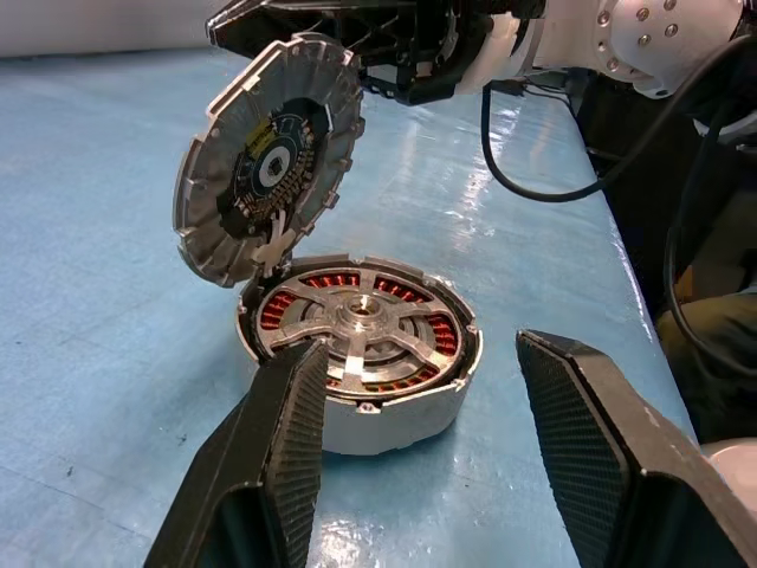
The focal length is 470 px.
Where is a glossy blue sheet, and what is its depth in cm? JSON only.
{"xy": [124, 363], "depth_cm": 17.9}
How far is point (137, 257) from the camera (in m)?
0.240
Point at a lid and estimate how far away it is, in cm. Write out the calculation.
Pixel: (266, 166)
Endpoints: (210, 281), (328, 38)
Apparent size = √((328 - 210)² + (281 - 38)²) = 270 px
Physical size ≈ 8.4 cm
Distance from the camera = focal length · physical size / apparent size = 470 · 8.4 / 270 = 14.6 cm
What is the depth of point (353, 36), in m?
0.153
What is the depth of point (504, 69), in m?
0.210
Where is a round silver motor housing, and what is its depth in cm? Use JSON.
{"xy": [400, 334], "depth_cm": 17.4}
